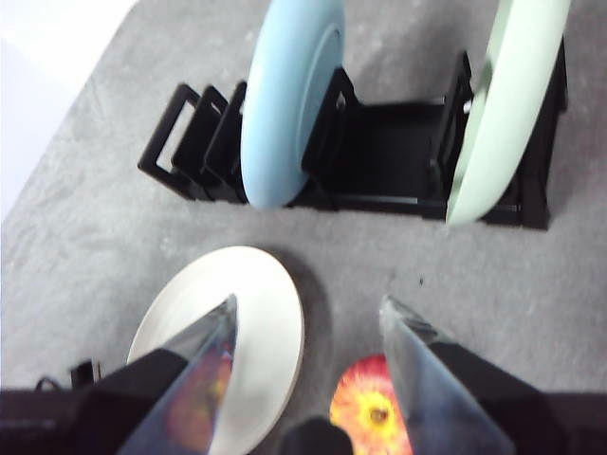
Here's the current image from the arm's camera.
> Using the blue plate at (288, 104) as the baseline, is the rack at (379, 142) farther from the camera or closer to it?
Farther.
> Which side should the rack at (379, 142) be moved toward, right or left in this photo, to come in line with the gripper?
Left.
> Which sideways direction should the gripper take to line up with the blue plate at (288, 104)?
Left.
